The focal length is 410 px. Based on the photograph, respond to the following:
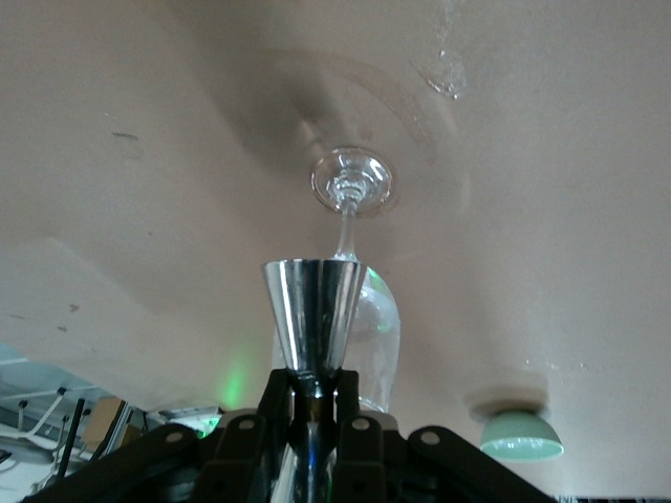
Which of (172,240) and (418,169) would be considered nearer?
(418,169)

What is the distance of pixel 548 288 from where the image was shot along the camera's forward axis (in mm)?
433

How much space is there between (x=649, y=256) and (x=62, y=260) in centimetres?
61.8

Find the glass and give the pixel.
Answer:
[370,330]

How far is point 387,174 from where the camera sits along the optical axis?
0.33 meters

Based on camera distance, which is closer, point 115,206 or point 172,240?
point 115,206

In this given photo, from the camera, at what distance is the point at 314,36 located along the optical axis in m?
0.26

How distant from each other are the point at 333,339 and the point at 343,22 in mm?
203

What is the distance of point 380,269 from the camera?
432mm

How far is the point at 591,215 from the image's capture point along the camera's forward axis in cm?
34.9

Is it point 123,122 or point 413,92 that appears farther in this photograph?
point 123,122

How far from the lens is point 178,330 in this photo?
57.4cm

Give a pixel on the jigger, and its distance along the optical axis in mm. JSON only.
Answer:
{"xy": [314, 315], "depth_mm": 137}

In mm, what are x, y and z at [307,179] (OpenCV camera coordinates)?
(-26, -65, 345)

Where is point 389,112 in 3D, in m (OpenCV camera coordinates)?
(0.037, -0.103, 0.292)

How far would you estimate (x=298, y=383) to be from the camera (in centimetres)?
14.3

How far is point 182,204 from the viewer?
1.247 ft

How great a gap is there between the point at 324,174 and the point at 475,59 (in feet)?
0.46

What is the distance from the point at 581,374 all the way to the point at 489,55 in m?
0.51
